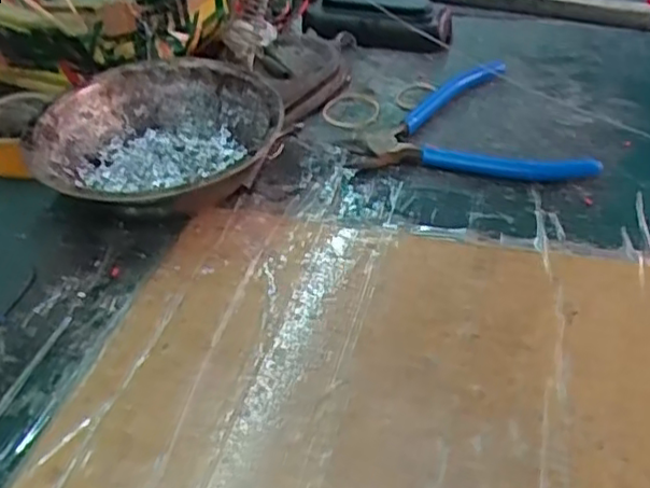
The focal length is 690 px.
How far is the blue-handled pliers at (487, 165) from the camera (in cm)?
43.6
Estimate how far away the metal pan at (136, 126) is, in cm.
37.2
